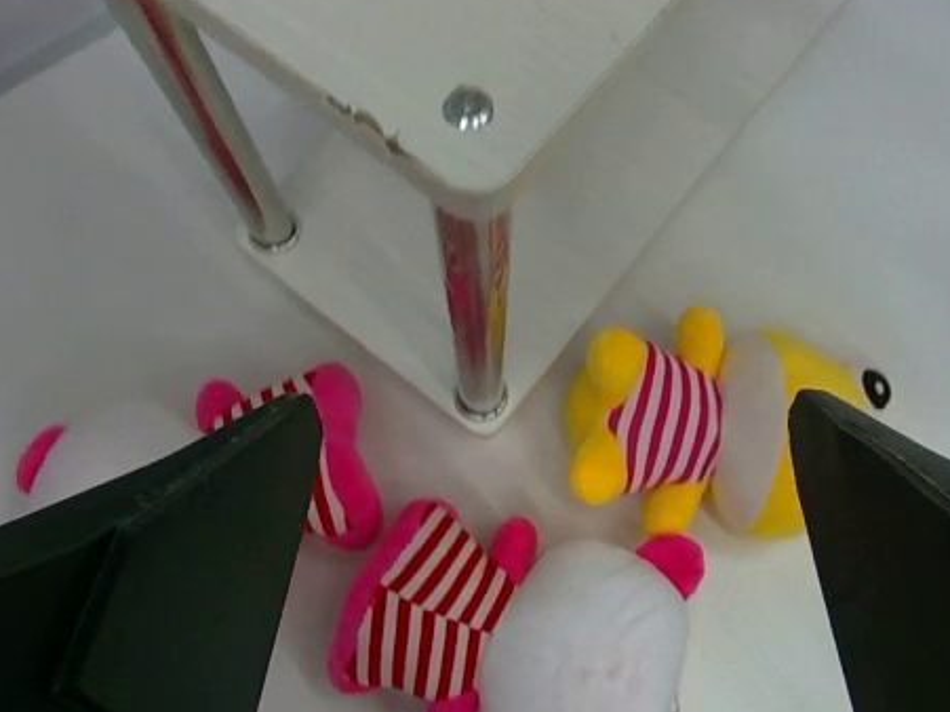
Input: how much to nudge the hand left or right for the yellow stuffed toy near (x=687, y=422)
In cm, please. Positive means left.
Output: -7.7
Input: would 5 cm of forward travel leave the gripper short of the shelf leg near (x=477, y=245)
Return a boolean.
Output: true
Input: Straight-line distance, gripper fingertips to the pink toy near (x=550, y=654)? In cm, please.
Output: 29.4
Input: How distant is the metal leg near (x=167, y=43) from the gripper fingertips? In cm, please.
Output: 24.8
Input: How should I move, left or right, to get my gripper in line with the shelf leg near (x=477, y=245)?
Output: left
Input: Tell me the along-axis distance from the gripper's tips to the yellow stuffed toy near (x=687, y=422). In cm, please.
Output: 16.9
